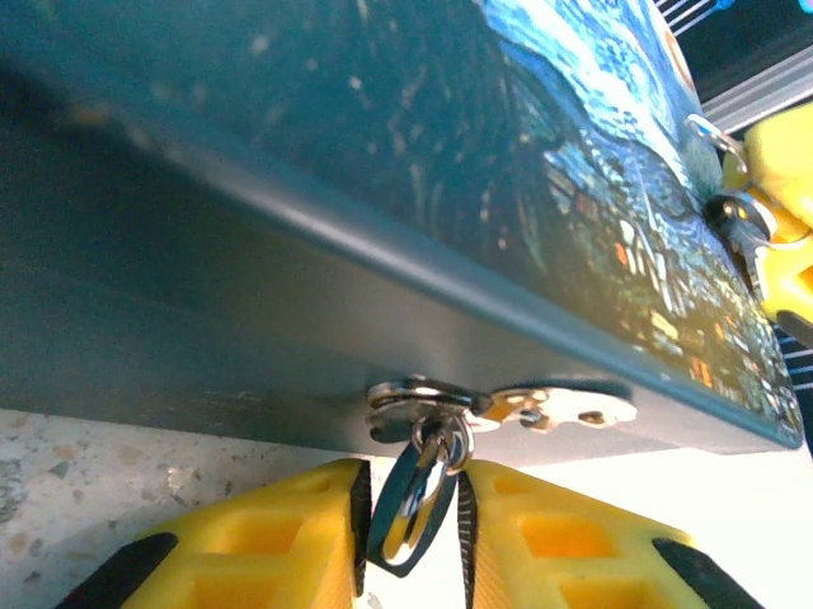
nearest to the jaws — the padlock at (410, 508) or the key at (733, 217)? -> the padlock
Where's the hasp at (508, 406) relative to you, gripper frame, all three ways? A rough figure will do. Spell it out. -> one centimetre right; three centimetres up; two centimetres back
